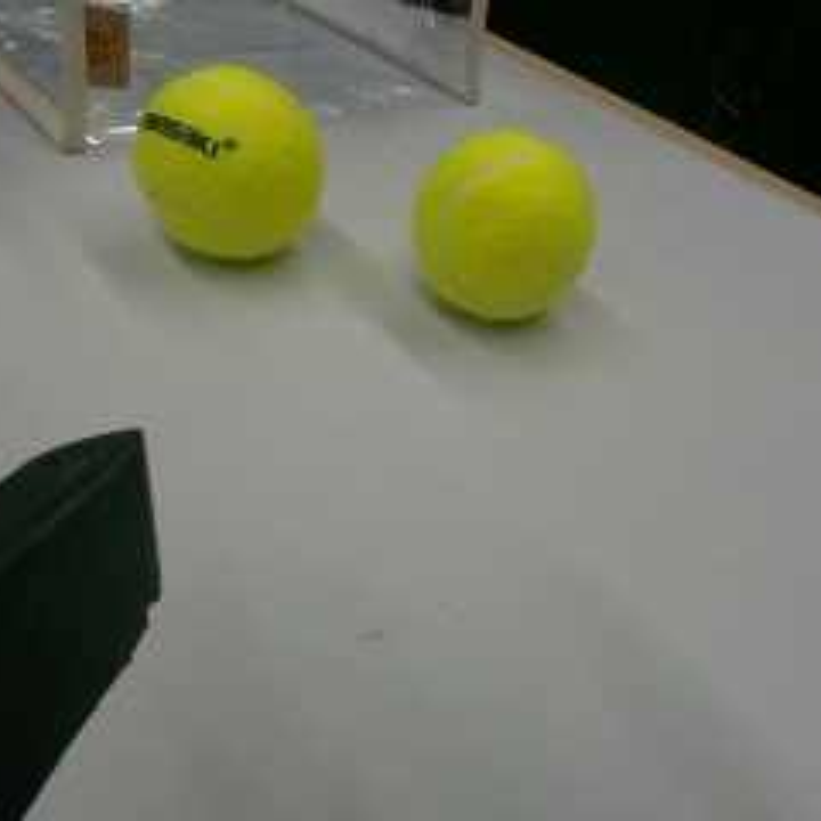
What gripper opening do I need for the tennis ball near [227, 141]?
A: 5.0 inches B: 2.5 inches C: 10.3 inches D: 20.9 inches

B

